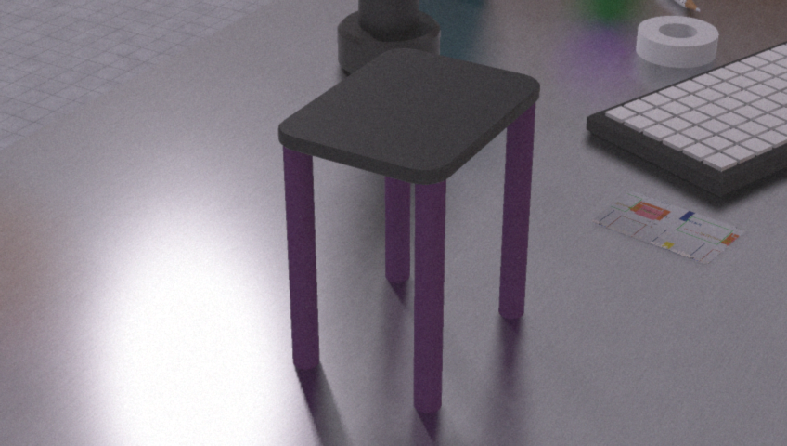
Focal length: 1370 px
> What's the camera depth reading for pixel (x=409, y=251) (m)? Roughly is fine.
The depth is 0.84 m.
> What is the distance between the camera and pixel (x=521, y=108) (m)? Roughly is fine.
I'd say 0.73 m.
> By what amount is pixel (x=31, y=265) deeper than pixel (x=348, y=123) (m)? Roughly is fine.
0.16 m.
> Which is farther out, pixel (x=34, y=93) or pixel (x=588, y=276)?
The farther one is pixel (x=34, y=93).
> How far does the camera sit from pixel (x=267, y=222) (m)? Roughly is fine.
Its depth is about 0.91 m.
